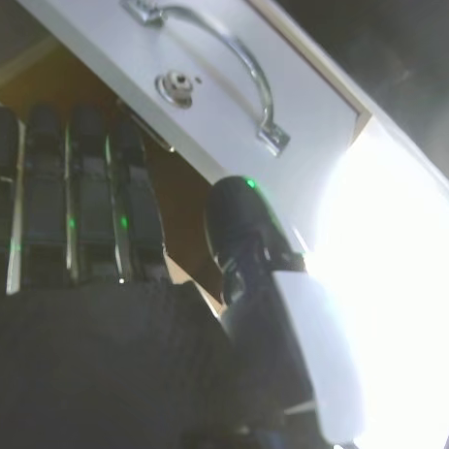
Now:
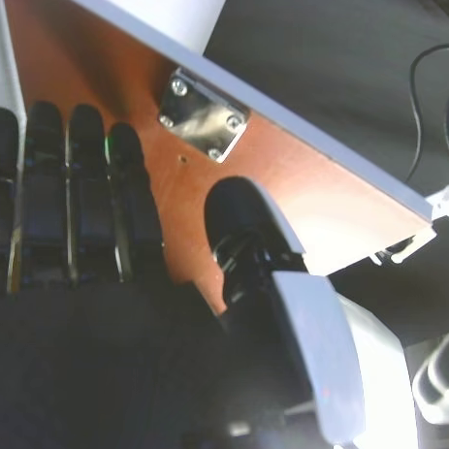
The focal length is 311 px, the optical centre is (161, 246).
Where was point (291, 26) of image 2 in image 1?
out of view
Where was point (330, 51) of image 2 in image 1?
out of view
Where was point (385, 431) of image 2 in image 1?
out of view
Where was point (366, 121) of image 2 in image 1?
out of view
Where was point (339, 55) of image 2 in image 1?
out of view
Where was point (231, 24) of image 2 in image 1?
out of view
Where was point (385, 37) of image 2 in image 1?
out of view
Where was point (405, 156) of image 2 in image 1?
out of view
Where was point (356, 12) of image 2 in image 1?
out of view
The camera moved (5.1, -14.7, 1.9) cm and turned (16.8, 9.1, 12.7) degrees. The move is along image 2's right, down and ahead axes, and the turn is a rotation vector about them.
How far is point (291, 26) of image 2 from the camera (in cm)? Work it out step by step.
Same point in image 1: out of view, so can't triangulate
Depth ≈ 56.3 cm
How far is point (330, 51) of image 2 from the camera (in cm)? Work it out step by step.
Same point in image 1: out of view, so can't triangulate
Depth ≈ 55.6 cm
